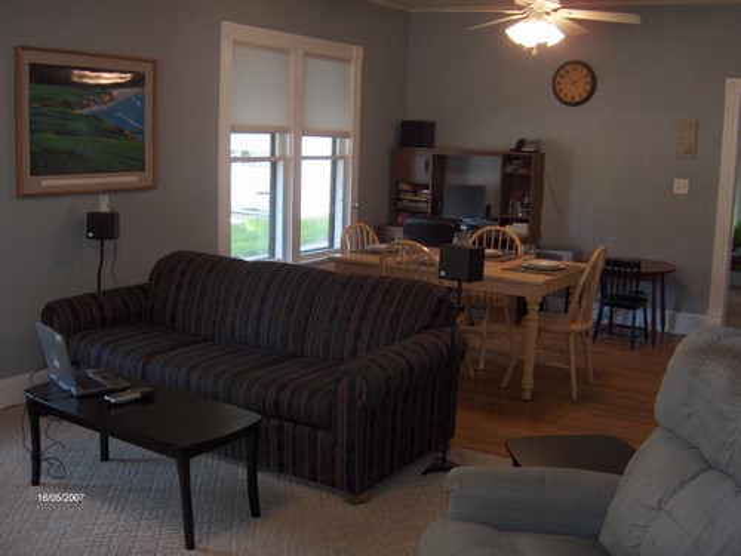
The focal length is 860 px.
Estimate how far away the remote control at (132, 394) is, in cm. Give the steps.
Edge pixels: (105, 401), (153, 389)
Actual size parallel to the image plane ≈ 20.6 cm
Size in the image = √((153 - 105)² + (401 - 389)²) = 49 px
Depth = focal length · actual size / size in the image = 860 · 20.6 / 49 = 361.6 cm
